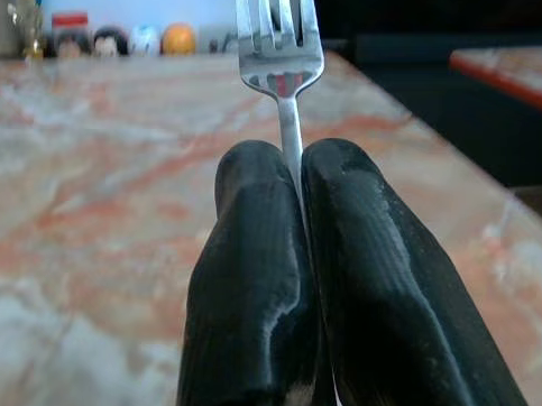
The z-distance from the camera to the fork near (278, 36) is 12.6cm.
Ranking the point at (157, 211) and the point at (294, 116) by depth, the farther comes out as the point at (157, 211).
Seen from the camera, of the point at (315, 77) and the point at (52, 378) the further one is the point at (52, 378).
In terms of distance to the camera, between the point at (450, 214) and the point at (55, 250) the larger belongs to the point at (450, 214).
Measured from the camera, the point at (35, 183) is 37.6cm away.
